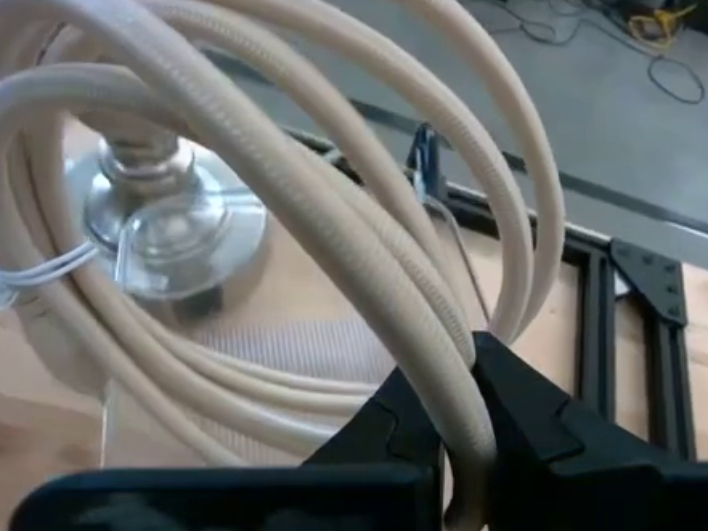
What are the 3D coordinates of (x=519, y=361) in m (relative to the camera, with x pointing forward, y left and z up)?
(0.089, -0.029, -0.017)

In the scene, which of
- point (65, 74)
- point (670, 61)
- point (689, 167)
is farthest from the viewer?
point (670, 61)

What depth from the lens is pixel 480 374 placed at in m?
0.09

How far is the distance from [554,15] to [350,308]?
2.61 metres

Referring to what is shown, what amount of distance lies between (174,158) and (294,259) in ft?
0.32

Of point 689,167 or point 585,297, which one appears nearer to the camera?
point 585,297

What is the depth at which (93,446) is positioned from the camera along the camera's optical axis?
0.906ft

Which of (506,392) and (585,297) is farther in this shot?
(585,297)

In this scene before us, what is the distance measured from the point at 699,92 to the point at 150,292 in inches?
106.53

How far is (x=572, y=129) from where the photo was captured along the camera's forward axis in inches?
76.70

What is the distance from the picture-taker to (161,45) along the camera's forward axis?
0.07 m

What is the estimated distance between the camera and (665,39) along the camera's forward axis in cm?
245.4

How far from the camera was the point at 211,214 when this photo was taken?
0.31 meters

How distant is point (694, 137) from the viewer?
2.03m

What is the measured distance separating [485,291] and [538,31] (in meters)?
2.38

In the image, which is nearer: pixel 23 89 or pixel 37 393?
pixel 23 89

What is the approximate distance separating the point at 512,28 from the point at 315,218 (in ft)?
8.47

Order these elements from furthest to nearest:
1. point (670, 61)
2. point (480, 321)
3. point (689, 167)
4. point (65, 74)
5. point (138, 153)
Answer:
point (670, 61)
point (689, 167)
point (480, 321)
point (138, 153)
point (65, 74)

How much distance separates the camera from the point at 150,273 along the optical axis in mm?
295

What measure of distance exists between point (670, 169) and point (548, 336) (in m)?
1.95

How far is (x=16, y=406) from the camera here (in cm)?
28.5

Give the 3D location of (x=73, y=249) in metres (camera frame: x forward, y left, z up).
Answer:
(0.124, 0.062, 0.004)

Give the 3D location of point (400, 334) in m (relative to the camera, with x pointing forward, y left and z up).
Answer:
(0.068, -0.006, -0.009)
